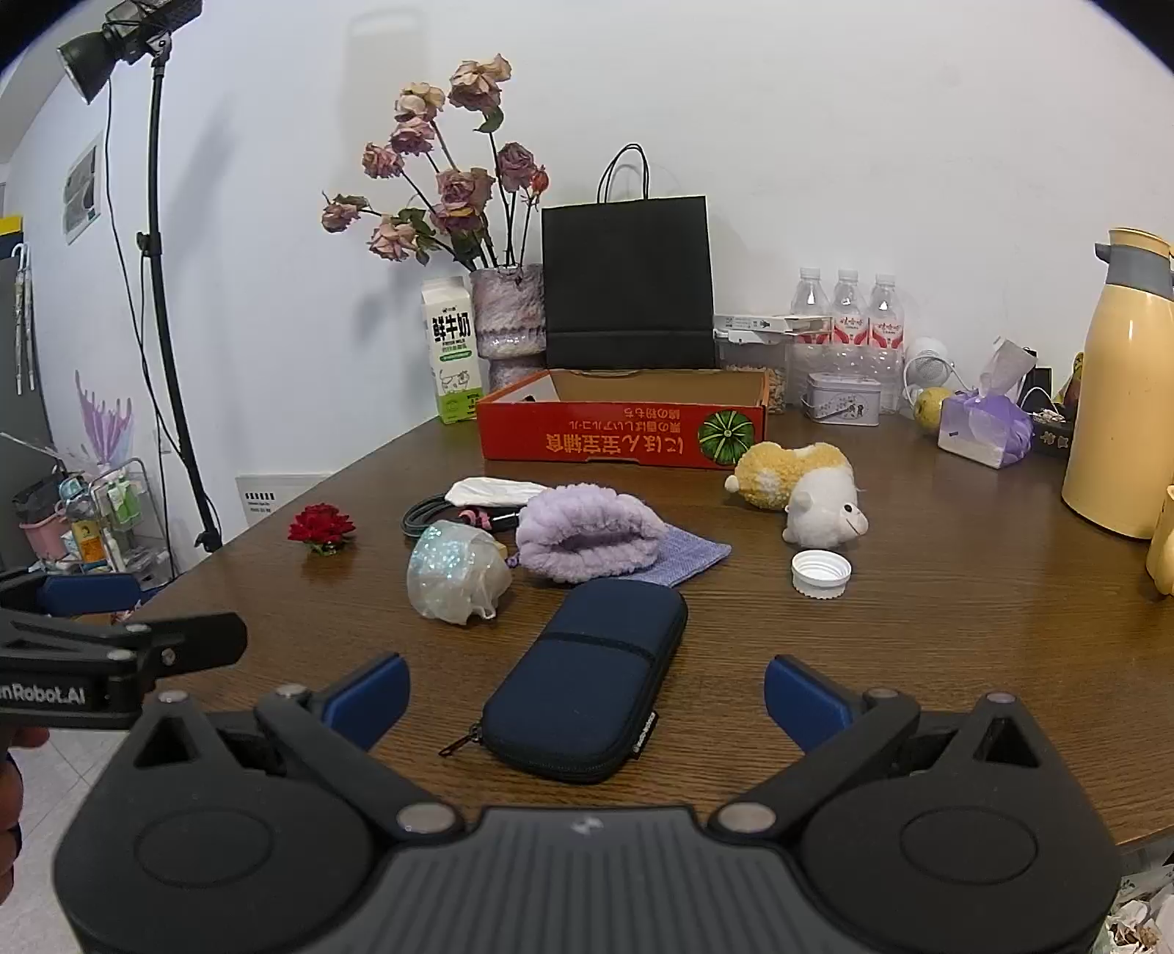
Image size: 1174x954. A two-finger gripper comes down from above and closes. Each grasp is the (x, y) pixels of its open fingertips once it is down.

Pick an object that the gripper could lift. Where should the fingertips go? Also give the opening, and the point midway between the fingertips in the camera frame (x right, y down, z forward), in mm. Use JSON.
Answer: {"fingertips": [[776, 575], [861, 588]], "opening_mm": 63, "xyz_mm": [158, 36, 354]}

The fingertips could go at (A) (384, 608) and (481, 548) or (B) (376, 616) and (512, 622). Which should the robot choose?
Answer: A

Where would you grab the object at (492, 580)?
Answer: [[403, 577], [528, 578]]

